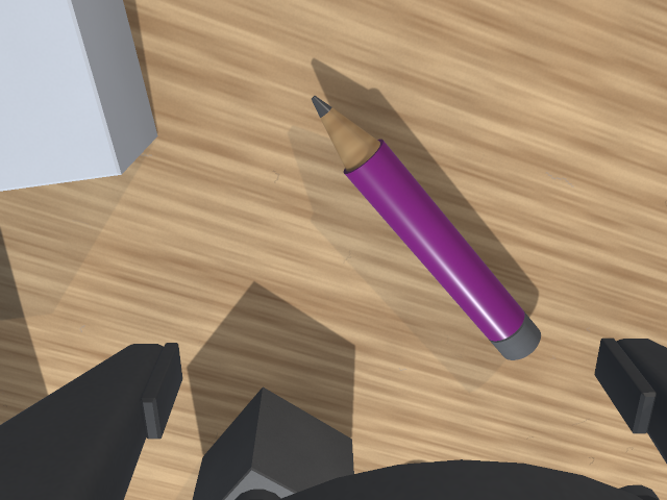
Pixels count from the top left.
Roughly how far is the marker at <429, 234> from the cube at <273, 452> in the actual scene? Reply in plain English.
distance from the marker at <429, 234> to the cube at <273, 452> is roughly 10.4 cm
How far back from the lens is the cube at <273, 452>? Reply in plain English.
As far as I can tell, the cube at <273, 452> is 24.6 cm from the camera.
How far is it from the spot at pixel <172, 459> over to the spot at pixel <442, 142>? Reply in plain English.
The spot at pixel <442, 142> lies at a distance from the spot at pixel <172, 459> of about 18.9 cm.
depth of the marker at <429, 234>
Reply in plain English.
From where the picture was taken, the marker at <429, 234> is about 22.8 cm away.
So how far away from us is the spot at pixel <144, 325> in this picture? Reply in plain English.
The spot at pixel <144, 325> sits 26.3 cm from the camera.
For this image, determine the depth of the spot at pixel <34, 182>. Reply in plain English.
The distance between the lens and the spot at pixel <34, 182> is 18.7 cm.
